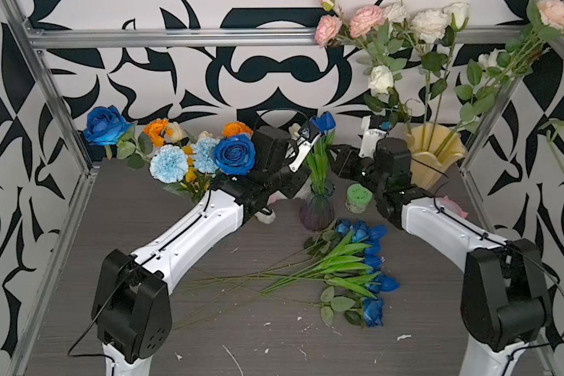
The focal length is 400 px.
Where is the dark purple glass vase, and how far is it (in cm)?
(317, 212), 103.3 cm
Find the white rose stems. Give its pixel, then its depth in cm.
(421, 38), 89.5 cm
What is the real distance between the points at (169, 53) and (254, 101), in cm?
25.4
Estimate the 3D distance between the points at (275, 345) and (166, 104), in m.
0.695
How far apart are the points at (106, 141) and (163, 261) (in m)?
0.253
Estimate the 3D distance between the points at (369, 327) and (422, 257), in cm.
29.0
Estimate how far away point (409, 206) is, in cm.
68.7
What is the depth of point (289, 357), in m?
0.869
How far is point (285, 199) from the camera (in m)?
1.097
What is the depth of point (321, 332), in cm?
89.8
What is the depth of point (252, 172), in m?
0.673
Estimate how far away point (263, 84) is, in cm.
107.1
